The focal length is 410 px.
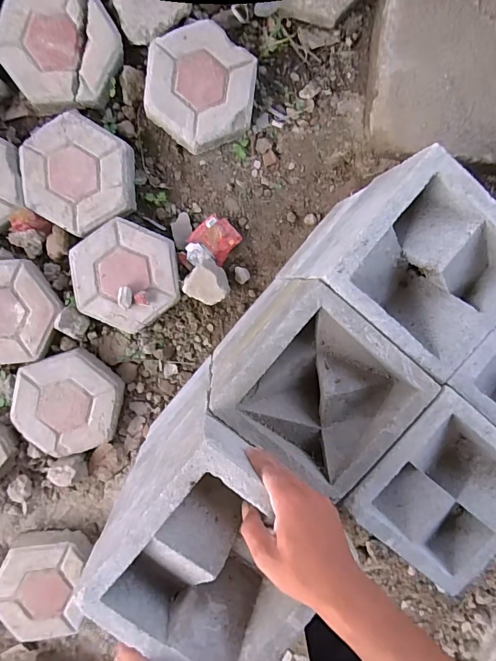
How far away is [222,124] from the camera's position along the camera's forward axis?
2.506ft

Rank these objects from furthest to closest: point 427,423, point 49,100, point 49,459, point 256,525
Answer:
point 49,459 > point 49,100 > point 427,423 > point 256,525

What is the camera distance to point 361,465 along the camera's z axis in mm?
495

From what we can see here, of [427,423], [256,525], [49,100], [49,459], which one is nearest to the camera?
[256,525]

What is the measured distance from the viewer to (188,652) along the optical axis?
0.397 metres

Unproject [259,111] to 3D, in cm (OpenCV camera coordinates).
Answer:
(2.2, -43.6, 81.0)

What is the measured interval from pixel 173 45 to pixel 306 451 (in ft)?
2.434

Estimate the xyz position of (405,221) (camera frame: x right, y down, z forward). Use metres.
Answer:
(0.196, -0.135, 0.505)

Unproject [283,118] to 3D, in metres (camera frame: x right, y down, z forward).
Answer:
(0.071, -0.424, 0.813)

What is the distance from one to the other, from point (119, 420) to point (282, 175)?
612mm

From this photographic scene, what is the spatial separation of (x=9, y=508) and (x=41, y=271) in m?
0.487

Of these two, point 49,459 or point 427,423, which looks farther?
point 49,459

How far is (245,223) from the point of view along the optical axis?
2.748ft

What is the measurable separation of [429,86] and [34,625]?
1.273m

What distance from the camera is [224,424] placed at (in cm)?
48.0

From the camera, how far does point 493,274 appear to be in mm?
514

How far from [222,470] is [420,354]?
0.891 feet

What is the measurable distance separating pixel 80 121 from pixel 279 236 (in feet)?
1.407

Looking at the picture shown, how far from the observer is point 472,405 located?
19.53 inches

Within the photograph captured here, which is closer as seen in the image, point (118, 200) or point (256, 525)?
point (256, 525)

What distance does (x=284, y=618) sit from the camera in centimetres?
40.5

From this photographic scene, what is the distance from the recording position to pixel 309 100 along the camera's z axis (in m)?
0.814

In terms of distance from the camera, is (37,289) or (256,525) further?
(37,289)
